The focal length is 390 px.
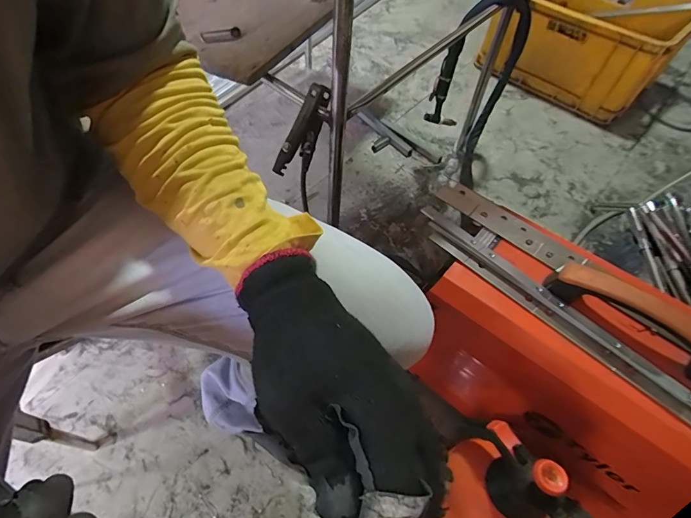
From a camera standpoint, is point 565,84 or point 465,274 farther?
point 565,84

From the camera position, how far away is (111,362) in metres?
0.787

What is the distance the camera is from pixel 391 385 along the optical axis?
20.7 cm

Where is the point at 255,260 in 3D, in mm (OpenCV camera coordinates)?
(-59, 1, 251)

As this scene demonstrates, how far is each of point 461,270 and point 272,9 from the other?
0.610 metres

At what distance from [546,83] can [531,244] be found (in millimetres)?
1092

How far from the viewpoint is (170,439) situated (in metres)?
0.716

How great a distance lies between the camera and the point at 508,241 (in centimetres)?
57.7

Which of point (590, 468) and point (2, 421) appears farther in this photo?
point (590, 468)

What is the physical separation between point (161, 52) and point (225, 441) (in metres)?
0.674

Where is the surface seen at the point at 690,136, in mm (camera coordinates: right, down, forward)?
(1074, -385, 1338)

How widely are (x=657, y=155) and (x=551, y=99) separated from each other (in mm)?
355

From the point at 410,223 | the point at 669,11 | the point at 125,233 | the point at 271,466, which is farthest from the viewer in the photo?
the point at 669,11

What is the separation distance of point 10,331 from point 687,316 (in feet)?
2.151

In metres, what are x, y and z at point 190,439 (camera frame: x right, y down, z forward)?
(-0.297, 0.344, 0.721)

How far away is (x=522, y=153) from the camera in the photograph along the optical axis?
1264mm

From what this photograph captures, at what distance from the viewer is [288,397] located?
0.682 ft

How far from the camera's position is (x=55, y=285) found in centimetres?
28.6

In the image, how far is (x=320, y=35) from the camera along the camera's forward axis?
142.8cm

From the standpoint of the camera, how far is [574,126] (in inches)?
52.16

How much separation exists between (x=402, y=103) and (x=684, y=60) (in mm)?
1136

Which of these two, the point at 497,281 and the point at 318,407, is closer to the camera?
the point at 318,407

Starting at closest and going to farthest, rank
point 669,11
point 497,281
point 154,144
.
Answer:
point 154,144, point 497,281, point 669,11
